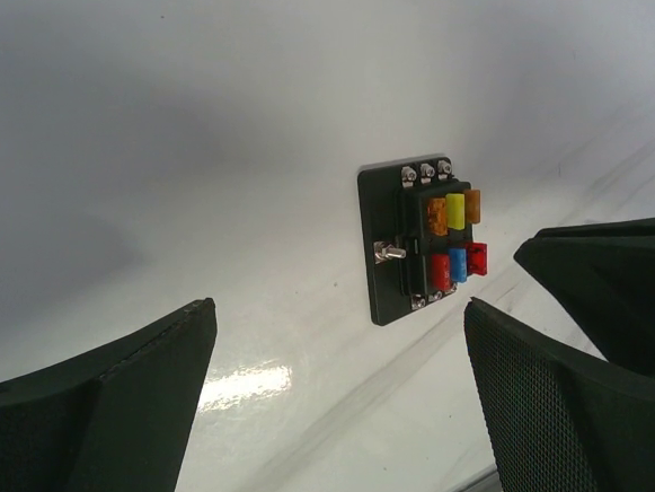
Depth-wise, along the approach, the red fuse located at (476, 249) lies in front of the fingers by 3in.
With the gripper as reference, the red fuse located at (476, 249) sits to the right.
